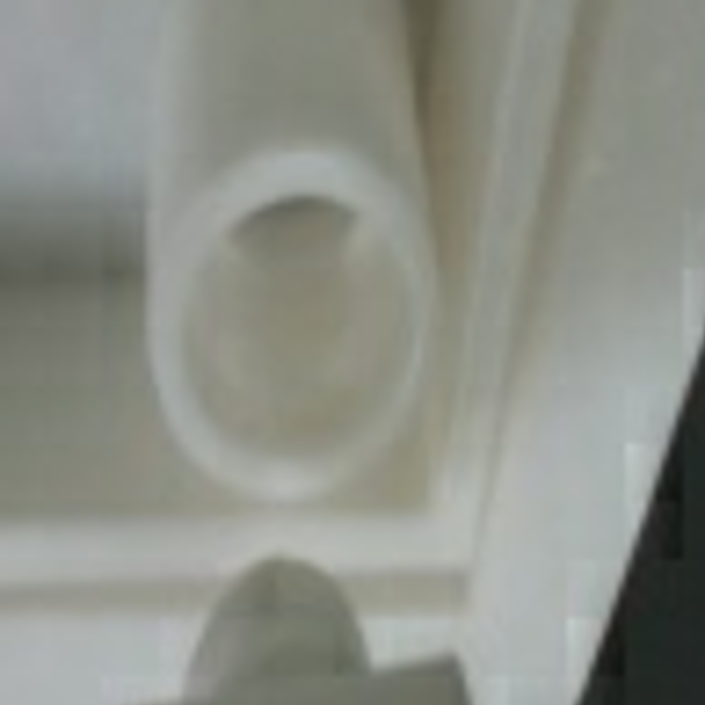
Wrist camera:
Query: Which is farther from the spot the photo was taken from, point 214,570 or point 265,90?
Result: point 214,570
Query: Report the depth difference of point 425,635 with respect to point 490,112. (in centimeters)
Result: 3.5
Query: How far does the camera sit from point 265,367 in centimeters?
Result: 13.5
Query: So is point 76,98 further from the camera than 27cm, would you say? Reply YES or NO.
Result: NO
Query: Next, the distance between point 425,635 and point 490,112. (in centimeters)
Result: 5.1
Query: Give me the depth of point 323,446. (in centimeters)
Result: 13.4
